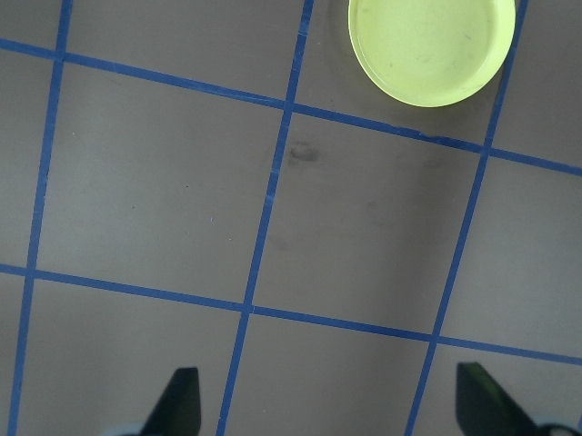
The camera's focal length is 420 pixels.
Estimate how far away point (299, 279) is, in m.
0.499
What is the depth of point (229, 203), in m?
0.476
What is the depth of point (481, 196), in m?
0.502
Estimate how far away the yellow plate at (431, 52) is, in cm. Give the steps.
Real size ≈ 16.8 cm
Opposite edges: (356, 53), (506, 53)
Size in pixels = 506 − 356 = 150 px
Distance from the camera = focal length × real size ÷ size in pixels = 420 × 16.8 ÷ 150 = 47.0 cm
